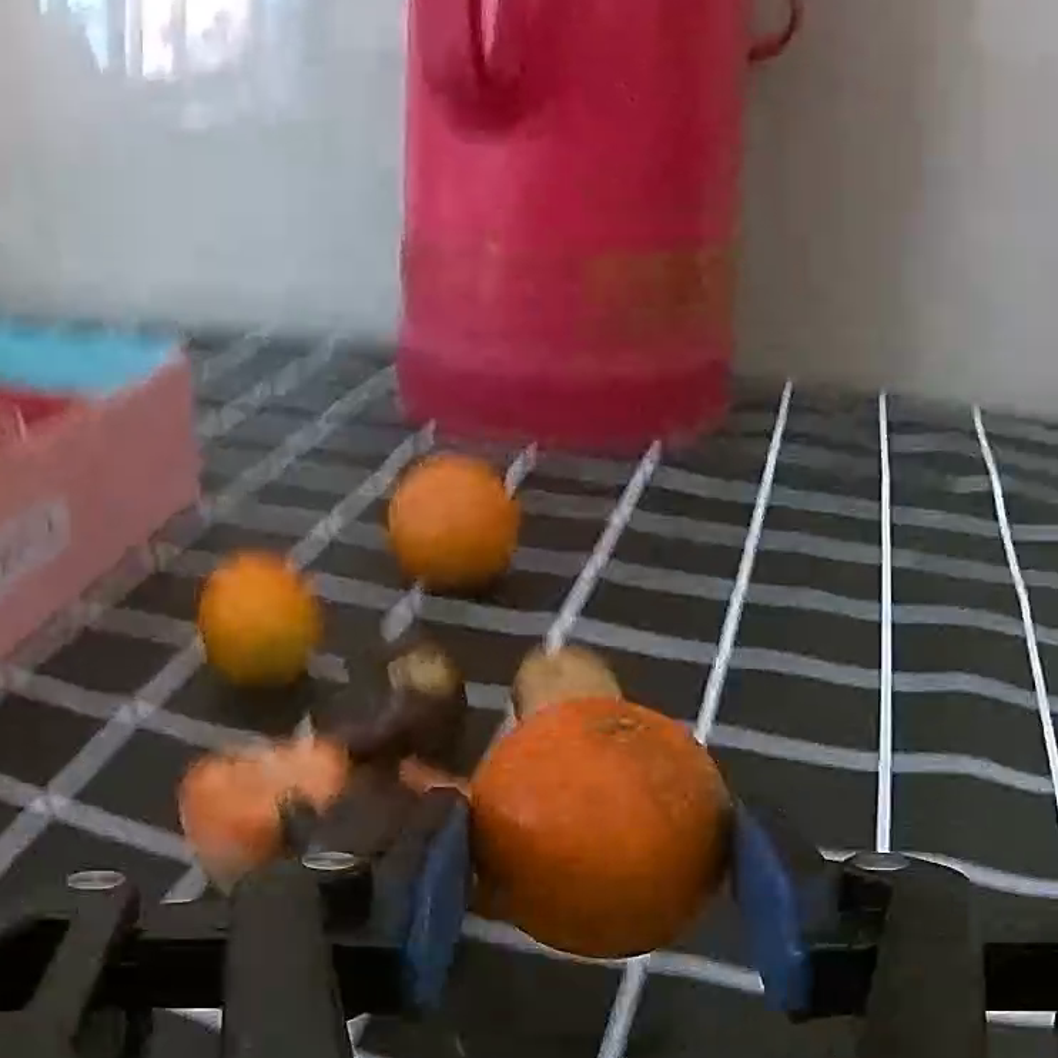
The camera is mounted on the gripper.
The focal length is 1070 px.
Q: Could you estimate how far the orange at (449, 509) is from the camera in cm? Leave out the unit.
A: 30.7
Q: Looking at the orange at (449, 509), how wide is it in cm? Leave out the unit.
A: 3.8
